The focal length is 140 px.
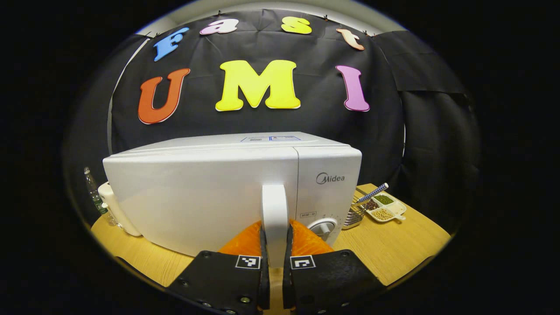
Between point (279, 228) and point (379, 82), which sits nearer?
point (279, 228)

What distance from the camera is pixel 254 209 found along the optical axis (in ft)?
0.409

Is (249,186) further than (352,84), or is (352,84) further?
(352,84)

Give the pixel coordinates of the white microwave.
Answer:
(210, 192)

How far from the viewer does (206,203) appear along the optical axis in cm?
11.9

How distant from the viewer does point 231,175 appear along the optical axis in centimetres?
11.3

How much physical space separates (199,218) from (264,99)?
0.518 meters

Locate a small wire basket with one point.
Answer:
[353,215]

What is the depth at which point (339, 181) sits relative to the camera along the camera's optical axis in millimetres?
127

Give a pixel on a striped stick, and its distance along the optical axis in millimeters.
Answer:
[374, 193], 250 millimeters

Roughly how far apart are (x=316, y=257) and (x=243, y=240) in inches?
2.27

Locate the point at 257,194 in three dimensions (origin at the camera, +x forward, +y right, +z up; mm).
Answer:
(121, -19, -36)

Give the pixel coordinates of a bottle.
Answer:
(93,190)

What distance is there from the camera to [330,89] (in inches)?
20.91

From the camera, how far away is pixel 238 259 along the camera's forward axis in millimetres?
61

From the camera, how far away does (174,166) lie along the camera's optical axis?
105mm

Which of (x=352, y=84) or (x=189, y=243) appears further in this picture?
(x=352, y=84)

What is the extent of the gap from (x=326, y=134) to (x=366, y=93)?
36.1 centimetres

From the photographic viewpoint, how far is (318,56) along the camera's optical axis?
0.499 metres

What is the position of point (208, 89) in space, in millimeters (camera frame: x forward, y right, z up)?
(451, -288, 323)

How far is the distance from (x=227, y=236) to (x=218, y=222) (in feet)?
0.087

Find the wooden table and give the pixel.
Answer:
(393, 249)

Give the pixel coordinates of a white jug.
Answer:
[115,210]
